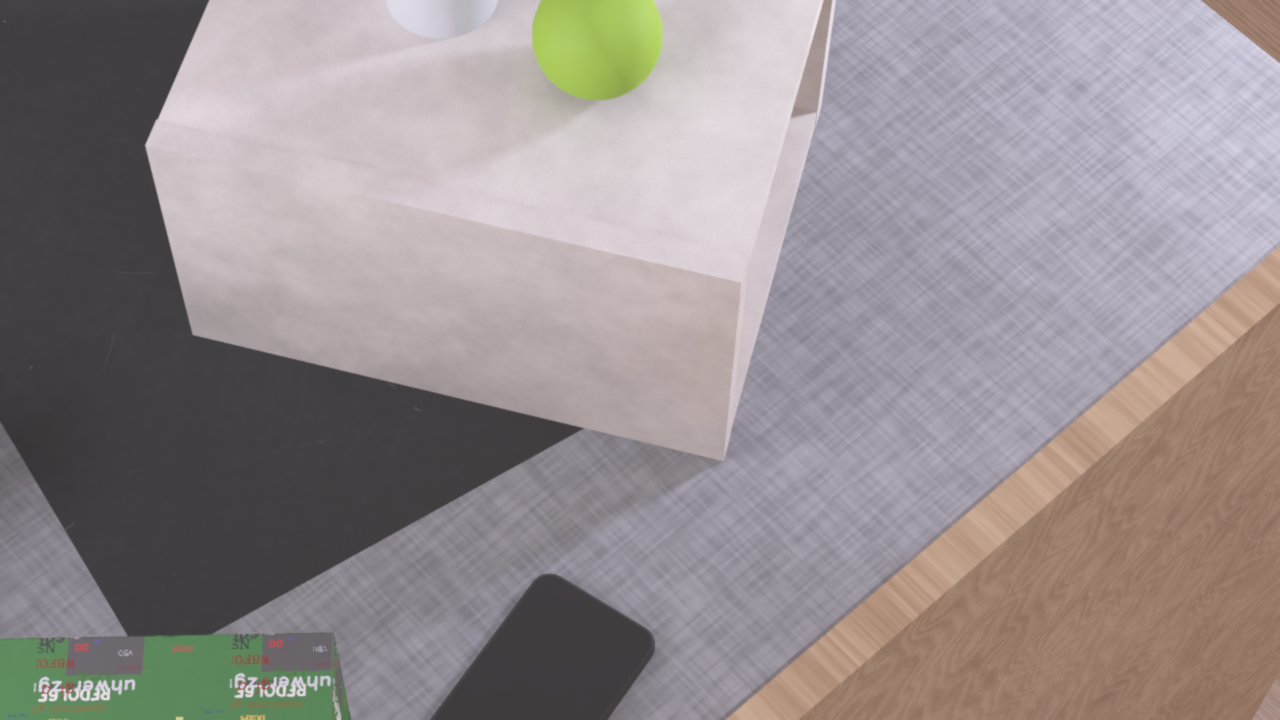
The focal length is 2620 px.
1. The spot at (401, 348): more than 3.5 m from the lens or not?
No
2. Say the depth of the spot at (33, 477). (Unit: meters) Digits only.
1.45
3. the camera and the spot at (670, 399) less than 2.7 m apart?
Yes
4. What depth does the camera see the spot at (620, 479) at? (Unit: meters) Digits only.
1.46
